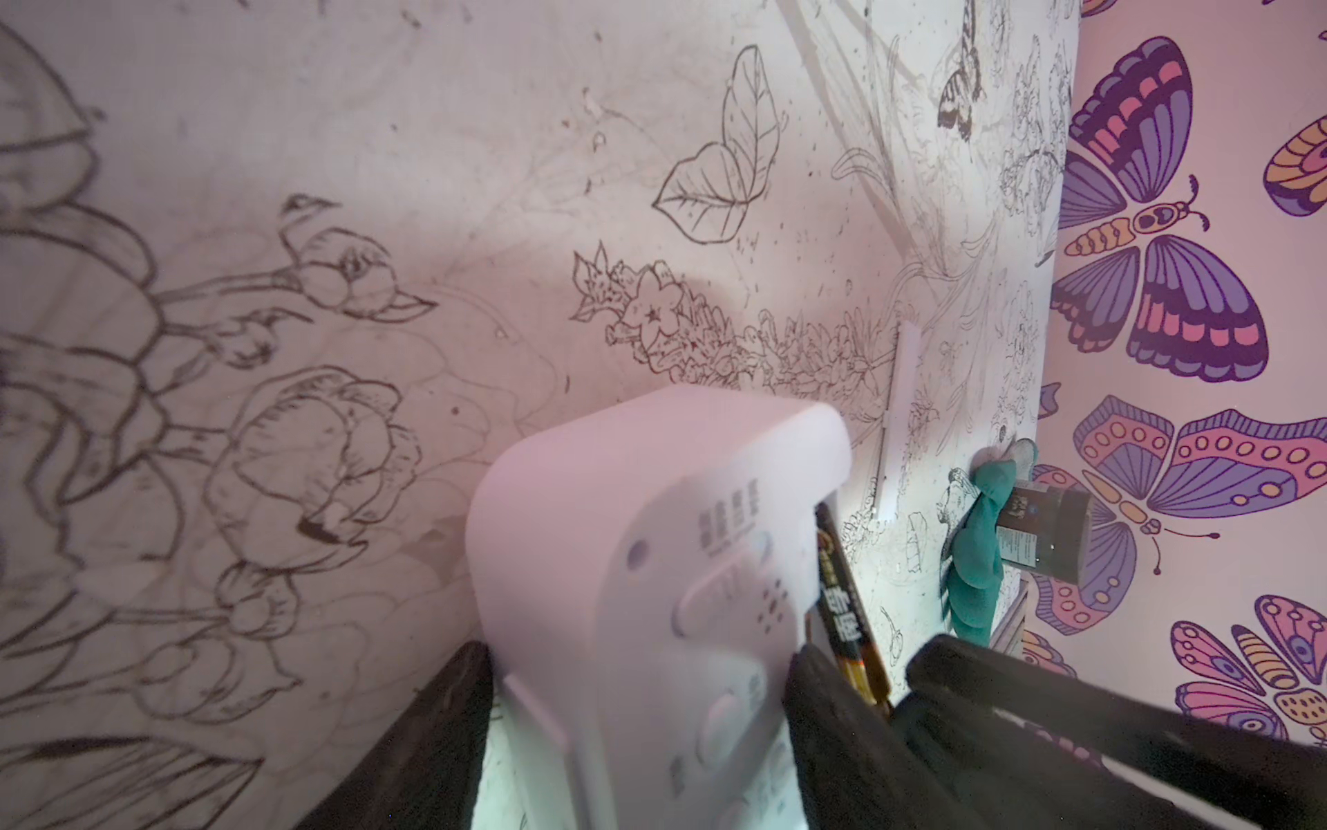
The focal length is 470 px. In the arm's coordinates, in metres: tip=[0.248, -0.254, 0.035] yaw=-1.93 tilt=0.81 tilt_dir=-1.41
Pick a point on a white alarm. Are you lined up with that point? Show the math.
White alarm: at (643, 520)
Where the gripper would land if lowered vertically: (640, 671)
Error right in the image ≈ -0.018 m
Error up in the image ≈ 0.038 m
Image right, in the arm's axes = (cos(yaw), sin(yaw)) = (cos(-1.93), sin(-1.93)) = (-0.352, -0.936)
Image up, in the arm's axes = (-sin(yaw), cos(yaw)) = (0.936, -0.352)
Move = error right × image right + error up × image up = -0.018 × (-0.352, -0.936) + 0.038 × (0.936, -0.352) = (0.042, 0.003) m
Target = tip + move = (0.248, -0.254) + (0.042, 0.003) = (0.290, -0.251) m
Distance to move = √(0.042² + 0.003²) = 0.042 m
Lined up (within 0.02 m)? 0.042 ≥ 0.02, so no
